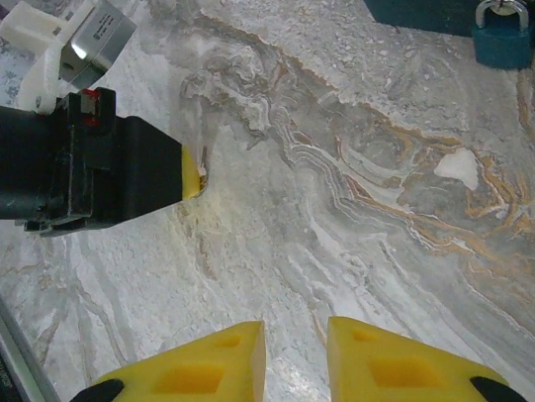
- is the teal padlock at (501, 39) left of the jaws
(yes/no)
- no
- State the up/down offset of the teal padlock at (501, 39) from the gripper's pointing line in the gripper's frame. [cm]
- up: 6 centimeters
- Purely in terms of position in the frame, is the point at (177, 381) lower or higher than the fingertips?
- lower
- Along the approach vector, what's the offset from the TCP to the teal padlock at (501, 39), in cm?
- approximately 11 centimeters
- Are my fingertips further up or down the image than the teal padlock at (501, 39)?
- down
